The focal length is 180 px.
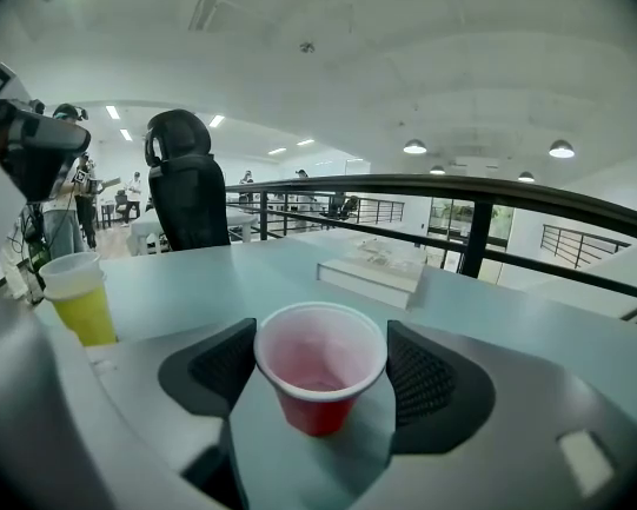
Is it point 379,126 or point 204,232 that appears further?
point 379,126

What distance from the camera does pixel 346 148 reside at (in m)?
3.93

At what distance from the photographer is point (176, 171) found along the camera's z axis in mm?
413

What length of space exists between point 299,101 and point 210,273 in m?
3.73

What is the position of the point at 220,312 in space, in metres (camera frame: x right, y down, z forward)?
(-0.133, 0.081, 0.224)

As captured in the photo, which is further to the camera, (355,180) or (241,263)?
(355,180)

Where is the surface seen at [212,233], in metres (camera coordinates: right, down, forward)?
(-0.319, -0.059, 0.489)

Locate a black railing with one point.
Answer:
(496, 196)

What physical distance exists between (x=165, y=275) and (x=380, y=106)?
16.453 feet

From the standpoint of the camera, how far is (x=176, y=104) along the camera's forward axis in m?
1.52

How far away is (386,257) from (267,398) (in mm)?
334

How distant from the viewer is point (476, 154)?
11.088ft

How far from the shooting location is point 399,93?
2.76 meters

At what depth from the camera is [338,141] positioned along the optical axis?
12.075 ft

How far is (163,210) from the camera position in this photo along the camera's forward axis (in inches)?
22.83

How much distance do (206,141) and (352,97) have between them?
4.48 metres

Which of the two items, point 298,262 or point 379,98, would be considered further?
point 379,98

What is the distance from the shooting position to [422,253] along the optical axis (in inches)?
16.18
